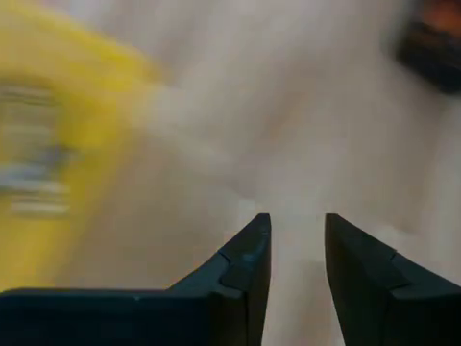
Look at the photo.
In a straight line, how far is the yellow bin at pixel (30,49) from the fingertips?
The gap between the jaw tips and the yellow bin at pixel (30,49) is about 17.1 cm.
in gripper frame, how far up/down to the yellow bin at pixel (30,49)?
The up/down offset of the yellow bin at pixel (30,49) from the tool axis, in the gripper's own frame, is 6.2 cm up.
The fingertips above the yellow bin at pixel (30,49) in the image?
No.
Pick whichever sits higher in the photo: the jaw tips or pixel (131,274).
The jaw tips are higher in the photo.
